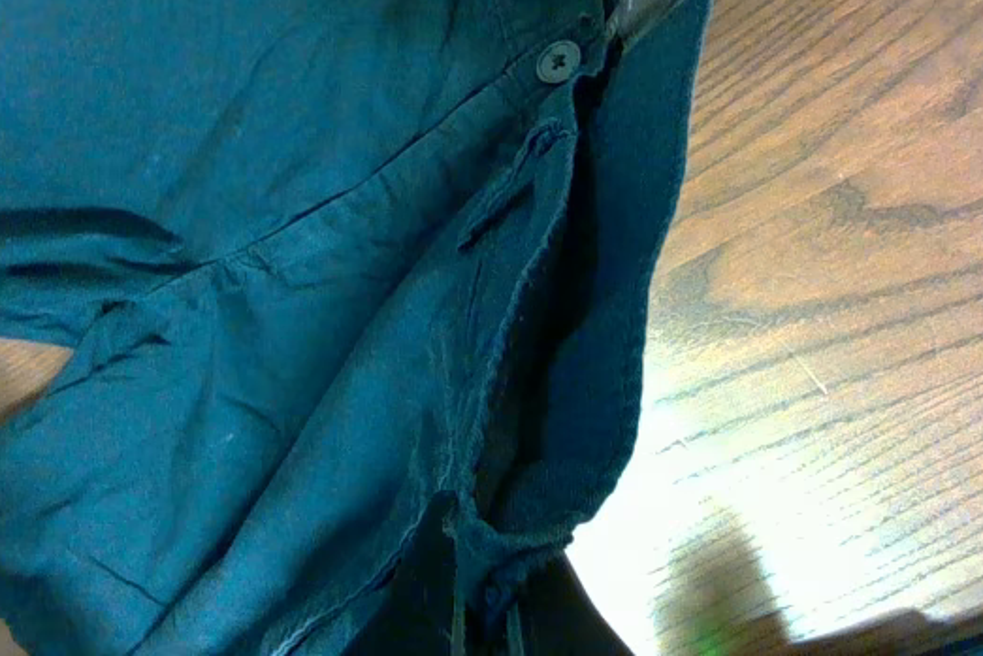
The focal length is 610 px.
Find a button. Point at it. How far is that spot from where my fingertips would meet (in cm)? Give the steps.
Where the fingertips would meet: pixel (480, 538), depth ≈ 9.5 cm
Button: pixel (560, 55), depth ≈ 25.8 cm
Forward = object depth - fingertip depth = 25.8 - 9.5 = 16.3 cm
Right of the fingertips ≈ 3.3 cm
Down from the fingertips ≈ -14.4 cm
Distance = sqrt(forward^2 + right^2 + down^2) = sqrt(16.3^2 + 3.3^2 + (-14.4)^2) = 22.0 cm
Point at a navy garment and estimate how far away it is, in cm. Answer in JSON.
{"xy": [251, 183], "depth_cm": 29.3}
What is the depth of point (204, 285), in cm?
30.7
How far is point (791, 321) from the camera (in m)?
0.262
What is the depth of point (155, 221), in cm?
30.4
